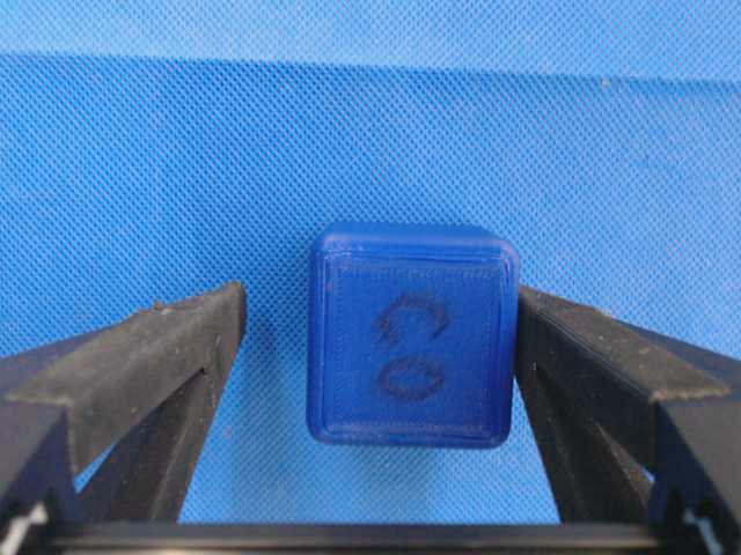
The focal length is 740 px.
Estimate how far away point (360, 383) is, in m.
0.144
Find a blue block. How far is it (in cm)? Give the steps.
Position in the image: (411, 335)
Opposite edges: (308, 331), (514, 339)
Size in pixels = sqrt((514 - 308)^2 + (339 - 331)^2) = 206 px
Physical size: about 4.0 cm
Depth = focal length * physical size / size in pixels = 740 * 4.0 / 206 = 14.4 cm
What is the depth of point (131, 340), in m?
0.119
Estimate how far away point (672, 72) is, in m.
0.174
